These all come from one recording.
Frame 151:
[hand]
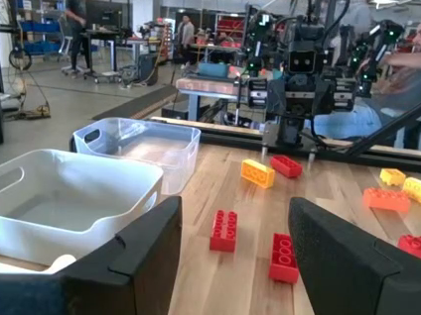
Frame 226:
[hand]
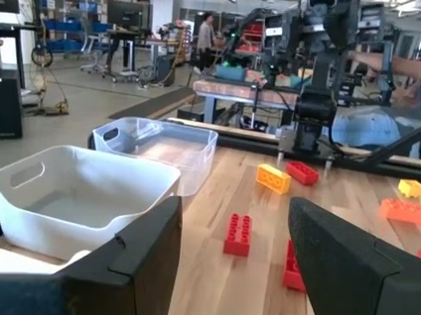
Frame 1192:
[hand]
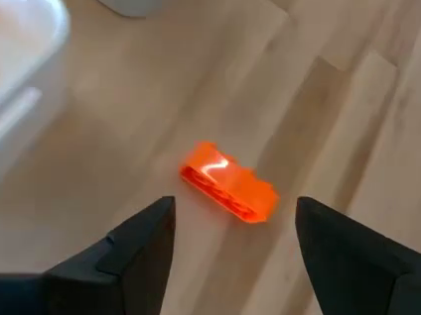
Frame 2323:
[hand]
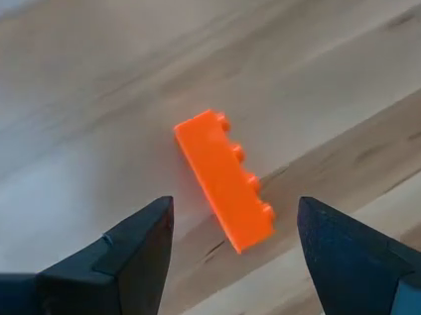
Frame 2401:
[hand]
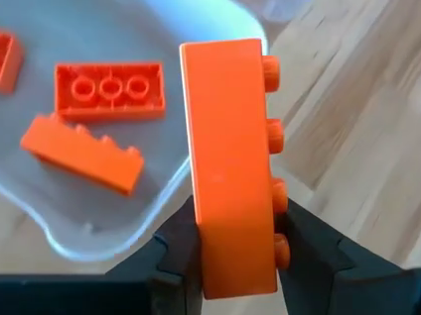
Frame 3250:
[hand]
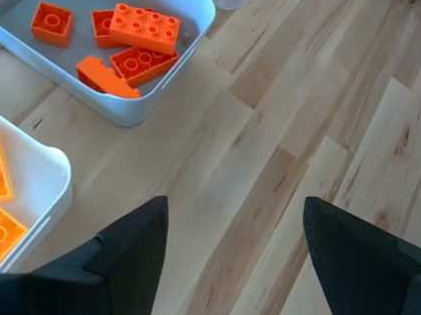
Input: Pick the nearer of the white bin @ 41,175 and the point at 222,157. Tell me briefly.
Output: The white bin @ 41,175 is closer.
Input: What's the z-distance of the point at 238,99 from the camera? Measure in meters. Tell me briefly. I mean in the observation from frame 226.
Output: I'd estimate 1.79 meters.
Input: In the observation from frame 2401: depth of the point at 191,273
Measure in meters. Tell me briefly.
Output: It's 0.07 meters away.
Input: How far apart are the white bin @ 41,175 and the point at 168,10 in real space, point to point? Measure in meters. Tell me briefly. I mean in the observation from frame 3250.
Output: My estimate is 0.21 meters.
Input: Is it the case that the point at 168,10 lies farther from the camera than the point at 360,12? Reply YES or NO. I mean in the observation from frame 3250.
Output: NO
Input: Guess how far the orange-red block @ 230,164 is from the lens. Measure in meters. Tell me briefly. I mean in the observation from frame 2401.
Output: Maybe 0.08 meters.
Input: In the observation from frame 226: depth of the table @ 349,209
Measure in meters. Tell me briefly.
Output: Around 0.54 meters.
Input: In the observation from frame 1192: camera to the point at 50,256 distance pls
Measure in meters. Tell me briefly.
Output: That's 0.20 meters.
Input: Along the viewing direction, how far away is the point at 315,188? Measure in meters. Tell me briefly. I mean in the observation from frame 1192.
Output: Roughly 0.26 meters from the viewpoint.
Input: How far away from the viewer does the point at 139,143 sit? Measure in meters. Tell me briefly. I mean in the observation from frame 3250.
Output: Close to 0.33 meters.
